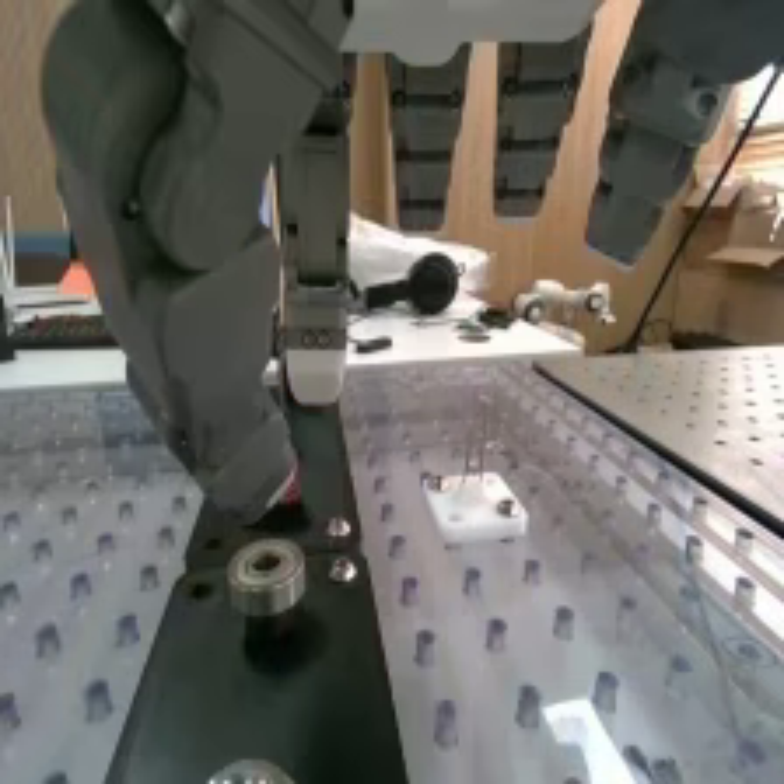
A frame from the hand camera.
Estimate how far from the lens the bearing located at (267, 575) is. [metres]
0.142 metres
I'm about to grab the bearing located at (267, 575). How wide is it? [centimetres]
2.2 centimetres
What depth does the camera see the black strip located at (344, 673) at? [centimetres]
13.3 centimetres
